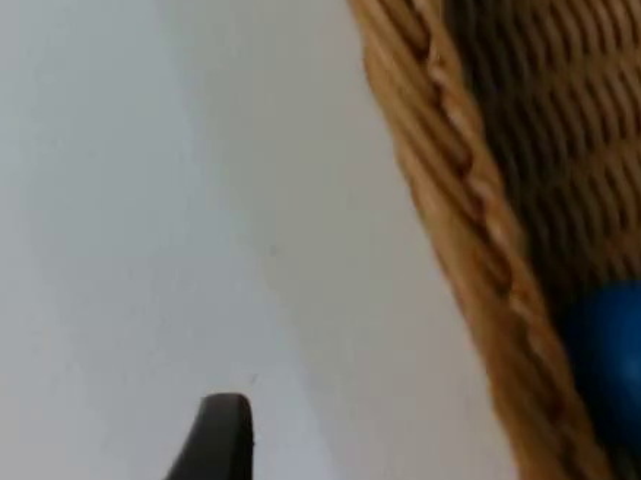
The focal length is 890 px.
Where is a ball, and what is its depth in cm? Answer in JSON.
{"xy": [635, 364], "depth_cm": 20.4}
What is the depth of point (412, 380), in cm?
23.5
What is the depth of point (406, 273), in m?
0.236
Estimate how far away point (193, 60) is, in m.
0.228
